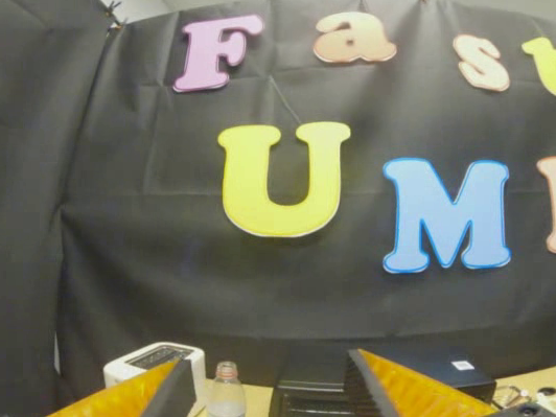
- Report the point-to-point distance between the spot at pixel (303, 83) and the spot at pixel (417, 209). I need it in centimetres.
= 53.1
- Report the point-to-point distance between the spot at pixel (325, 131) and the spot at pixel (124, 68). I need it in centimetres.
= 81.0
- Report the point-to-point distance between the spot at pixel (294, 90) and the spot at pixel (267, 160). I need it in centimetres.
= 27.0
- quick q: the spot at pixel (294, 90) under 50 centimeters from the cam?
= No.
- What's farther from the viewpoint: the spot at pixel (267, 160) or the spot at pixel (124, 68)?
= spot at pixel (124, 68)
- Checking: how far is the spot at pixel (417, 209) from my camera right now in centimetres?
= 81.3
